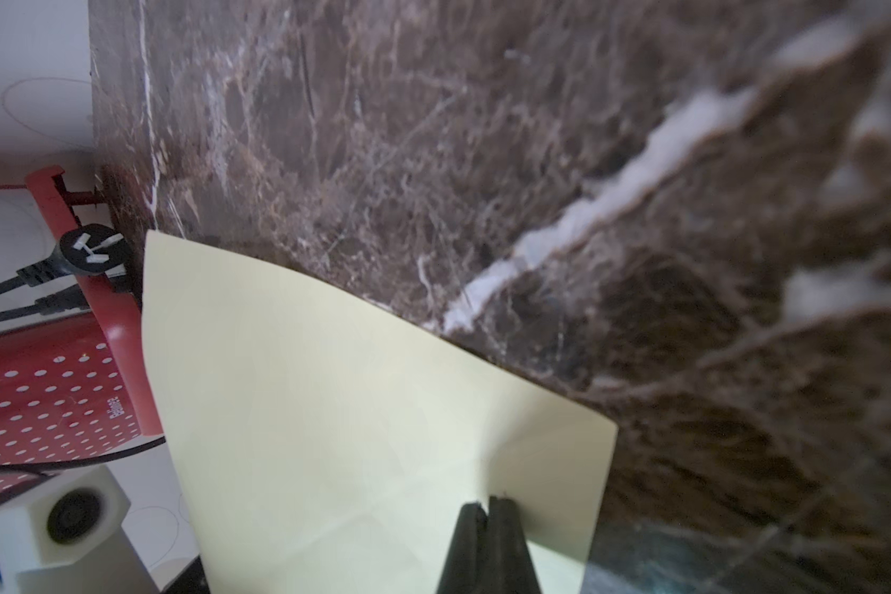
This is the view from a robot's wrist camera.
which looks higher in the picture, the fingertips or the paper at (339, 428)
In the picture, the paper at (339, 428) appears higher than the fingertips.
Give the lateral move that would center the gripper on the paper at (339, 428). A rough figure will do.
Close to 55 millimeters to the left.
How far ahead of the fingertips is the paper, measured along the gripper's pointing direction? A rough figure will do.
Close to 36 millimeters.
